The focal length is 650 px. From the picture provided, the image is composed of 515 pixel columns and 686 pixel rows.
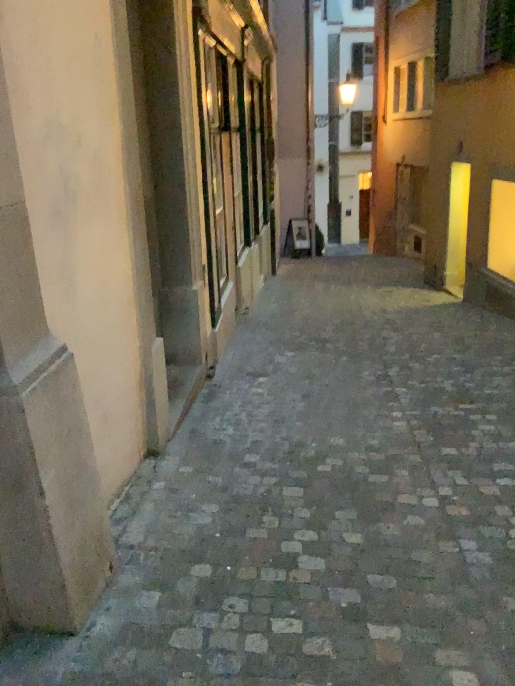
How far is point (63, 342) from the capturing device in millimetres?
2309

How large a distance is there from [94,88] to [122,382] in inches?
50.3

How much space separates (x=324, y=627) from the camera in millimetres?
2042

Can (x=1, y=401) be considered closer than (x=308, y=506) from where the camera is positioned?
Yes

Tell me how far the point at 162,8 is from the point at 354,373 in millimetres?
2892

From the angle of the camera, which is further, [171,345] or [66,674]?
[171,345]

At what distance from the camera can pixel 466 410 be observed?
4.13m

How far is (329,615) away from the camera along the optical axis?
2.10m

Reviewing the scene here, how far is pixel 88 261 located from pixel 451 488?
1.92 metres

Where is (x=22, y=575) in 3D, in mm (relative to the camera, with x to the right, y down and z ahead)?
(-690, 683, 1953)

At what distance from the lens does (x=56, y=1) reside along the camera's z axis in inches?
87.9

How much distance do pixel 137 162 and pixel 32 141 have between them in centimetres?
117

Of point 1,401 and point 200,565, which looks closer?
point 1,401

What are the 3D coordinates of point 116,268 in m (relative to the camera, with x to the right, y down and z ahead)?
(-0.64, -0.34, 2.95)

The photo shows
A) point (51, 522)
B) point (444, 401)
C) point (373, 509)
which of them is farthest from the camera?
point (444, 401)

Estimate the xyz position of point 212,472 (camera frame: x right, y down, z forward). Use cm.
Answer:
(-22, 63, 321)

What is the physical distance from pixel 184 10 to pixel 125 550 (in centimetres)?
359

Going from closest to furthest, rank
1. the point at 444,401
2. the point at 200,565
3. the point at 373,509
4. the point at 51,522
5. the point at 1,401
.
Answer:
the point at 1,401, the point at 51,522, the point at 200,565, the point at 373,509, the point at 444,401

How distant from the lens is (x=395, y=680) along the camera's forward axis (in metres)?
1.84

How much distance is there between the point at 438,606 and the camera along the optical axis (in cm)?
217

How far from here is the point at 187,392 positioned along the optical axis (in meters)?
4.38

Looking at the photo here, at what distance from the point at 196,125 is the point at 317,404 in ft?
7.11

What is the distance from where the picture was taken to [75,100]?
242 cm
